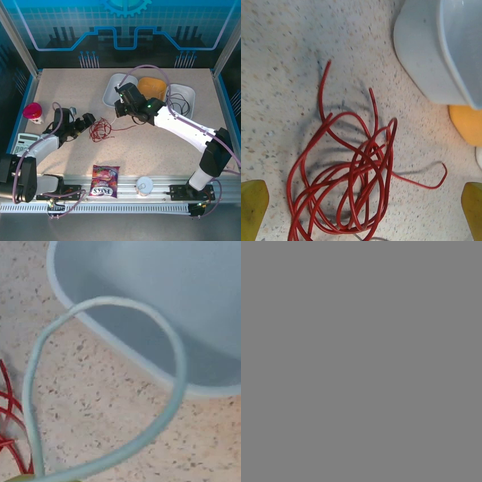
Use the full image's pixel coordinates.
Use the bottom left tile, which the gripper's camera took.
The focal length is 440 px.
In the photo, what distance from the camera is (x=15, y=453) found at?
12.10 inches

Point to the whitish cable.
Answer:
(181, 368)

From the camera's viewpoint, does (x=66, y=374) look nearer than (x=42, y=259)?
Yes

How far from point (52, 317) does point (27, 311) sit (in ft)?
0.068

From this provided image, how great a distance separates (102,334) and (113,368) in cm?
6.5

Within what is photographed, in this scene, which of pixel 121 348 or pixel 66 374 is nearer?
pixel 121 348

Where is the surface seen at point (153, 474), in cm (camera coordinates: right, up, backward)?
(2.1, -7.5, -30.8)

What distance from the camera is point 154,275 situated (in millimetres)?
351

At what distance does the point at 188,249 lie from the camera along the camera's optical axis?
14.10 inches

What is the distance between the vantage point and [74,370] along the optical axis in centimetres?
32.9

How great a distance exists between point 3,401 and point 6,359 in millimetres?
33

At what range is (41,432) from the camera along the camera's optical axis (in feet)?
1.034

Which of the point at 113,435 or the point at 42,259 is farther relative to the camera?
the point at 42,259

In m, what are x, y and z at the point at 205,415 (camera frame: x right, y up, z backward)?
(0.056, -0.037, -0.321)

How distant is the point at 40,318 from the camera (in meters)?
0.342

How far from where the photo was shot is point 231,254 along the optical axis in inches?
14.03

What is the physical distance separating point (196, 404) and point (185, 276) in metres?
0.099

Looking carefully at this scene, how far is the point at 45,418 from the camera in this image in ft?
1.044
